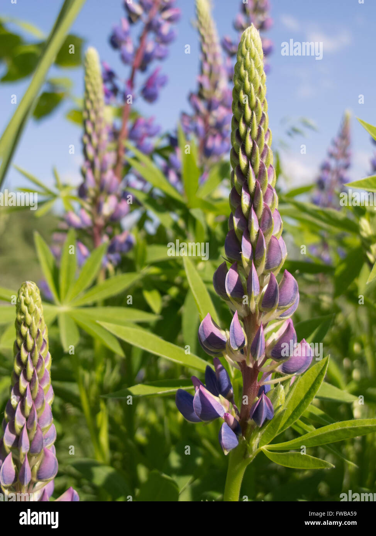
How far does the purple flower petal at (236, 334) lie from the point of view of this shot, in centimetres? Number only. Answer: 25.2
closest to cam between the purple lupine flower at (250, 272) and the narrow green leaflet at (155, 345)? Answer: purple lupine flower
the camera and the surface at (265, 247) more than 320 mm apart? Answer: No.
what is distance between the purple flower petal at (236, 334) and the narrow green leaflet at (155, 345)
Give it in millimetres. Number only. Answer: 53
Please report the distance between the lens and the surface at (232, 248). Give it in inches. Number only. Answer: 10.2
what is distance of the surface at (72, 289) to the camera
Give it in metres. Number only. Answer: 0.410
